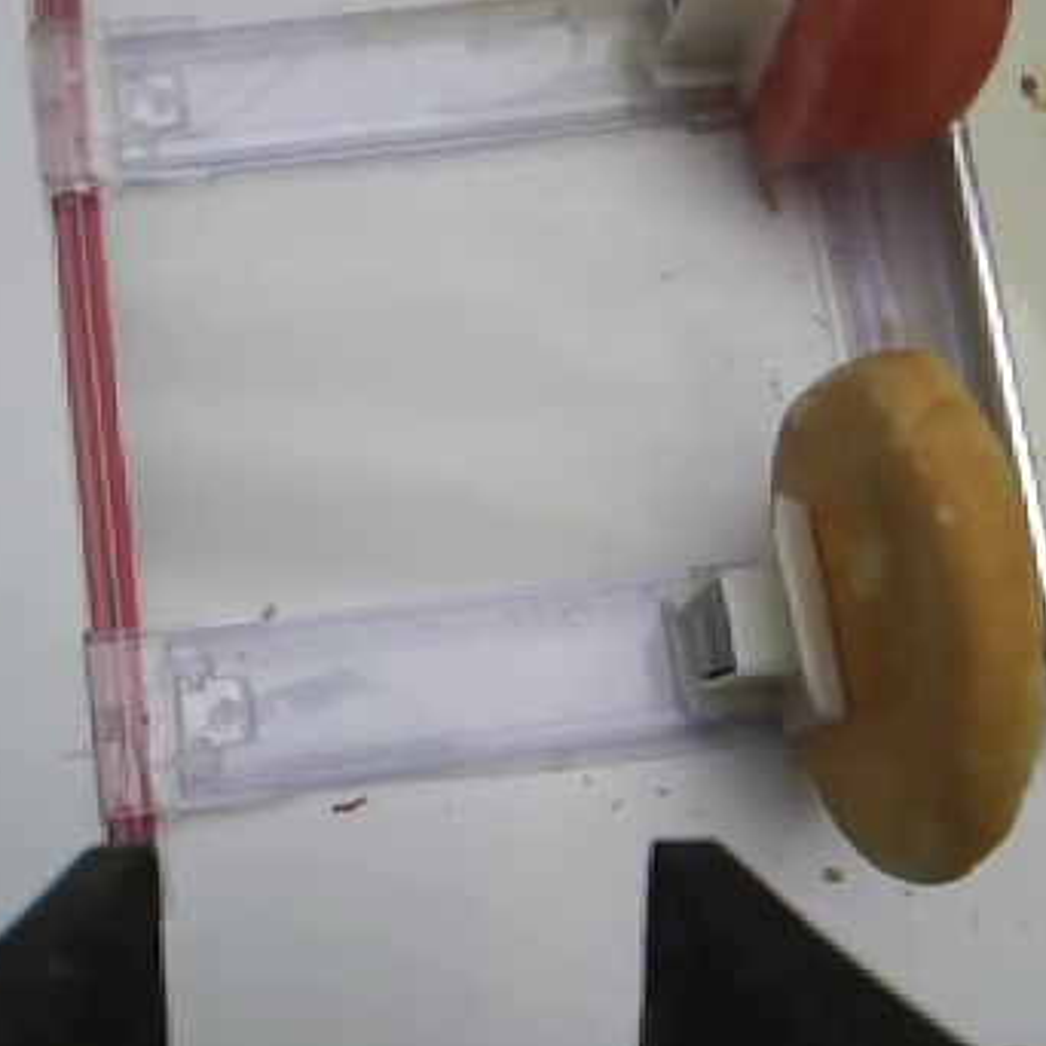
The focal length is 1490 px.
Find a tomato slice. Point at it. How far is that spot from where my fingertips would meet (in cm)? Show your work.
Where the fingertips would meet: pixel (407, 950), depth ≈ 12.1 cm
Tomato slice: pixel (897, 25), depth ≈ 28.5 cm
Ahead = object depth - fingertip depth = 28.5 - 12.1 = 16.4 cm
Right of the fingertips ≈ 9.4 cm
Down from the fingertips ≈ -13.7 cm
Total distance = sqrt(ahead^2 + right^2 + down^2) = sqrt(16.4^2 + 9.4^2 + (-13.7)^2) = 23.3 cm
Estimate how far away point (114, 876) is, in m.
0.109
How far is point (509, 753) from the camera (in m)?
0.310
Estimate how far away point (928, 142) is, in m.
0.313
